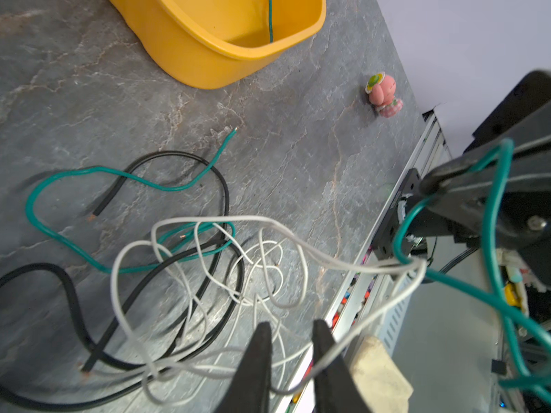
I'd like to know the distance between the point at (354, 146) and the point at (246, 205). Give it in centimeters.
19.0 cm
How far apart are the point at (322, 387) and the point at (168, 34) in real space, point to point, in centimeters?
17.7 cm
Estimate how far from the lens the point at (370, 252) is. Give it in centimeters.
30.5 cm
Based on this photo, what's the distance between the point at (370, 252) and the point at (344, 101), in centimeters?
19.7 cm
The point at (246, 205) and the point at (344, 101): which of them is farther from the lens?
The point at (344, 101)
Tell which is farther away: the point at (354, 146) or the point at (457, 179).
The point at (354, 146)
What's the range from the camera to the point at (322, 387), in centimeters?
6.2 cm
